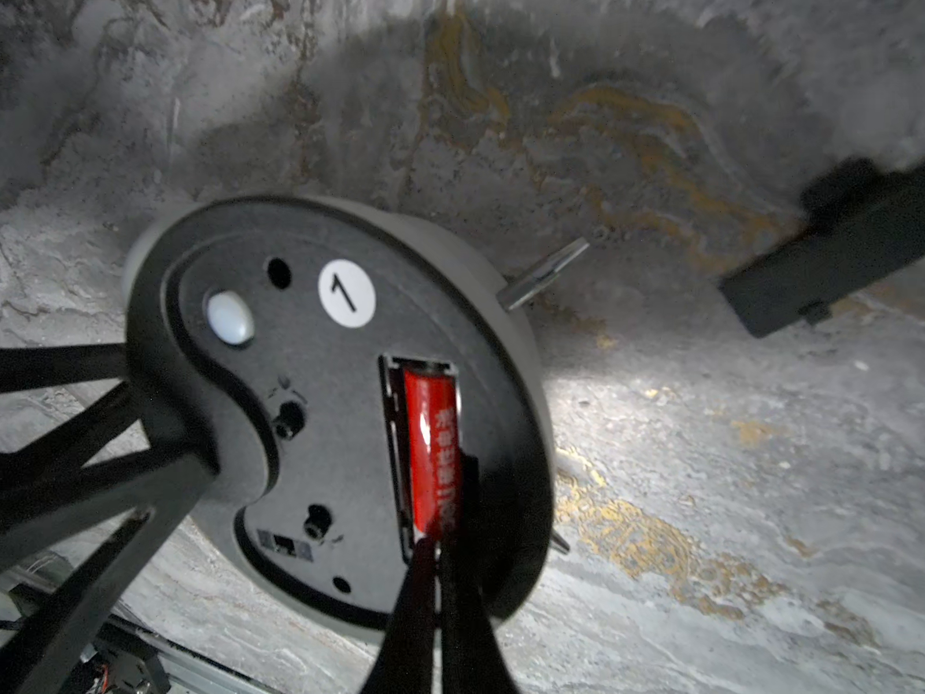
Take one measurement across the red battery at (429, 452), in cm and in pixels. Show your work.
Real size ≈ 1.1 cm
Edge pixels: (409, 454), (459, 451)
Size in the image = sqrt((459 - 409)^2 + (454 - 451)^2) = 50 px
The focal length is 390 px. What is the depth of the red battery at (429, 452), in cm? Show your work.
Distance from the camera = focal length * real size / size in the image = 390 * 1.1 / 50 = 8.6 cm
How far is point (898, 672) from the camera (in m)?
0.119
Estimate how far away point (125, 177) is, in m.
0.155
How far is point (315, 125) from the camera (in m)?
0.121
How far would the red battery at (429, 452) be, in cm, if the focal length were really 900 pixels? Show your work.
Distance from the camera = focal length * real size / size in the image = 900 * 1.1 / 50 = 19.8 cm
